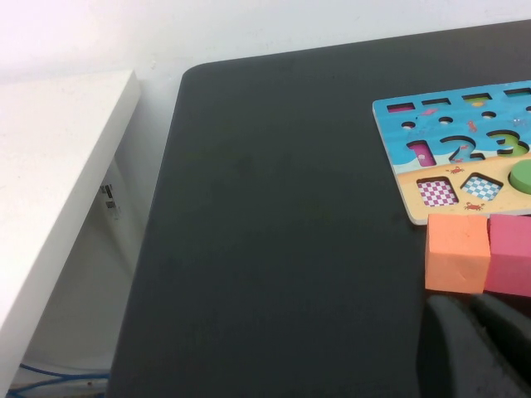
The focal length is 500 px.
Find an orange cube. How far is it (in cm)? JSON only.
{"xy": [458, 249], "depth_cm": 30.7}
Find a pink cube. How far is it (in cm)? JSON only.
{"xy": [509, 269], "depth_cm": 30.4}
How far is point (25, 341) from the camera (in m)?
0.35
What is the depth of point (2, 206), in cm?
42.8
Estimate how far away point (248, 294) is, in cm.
33.8
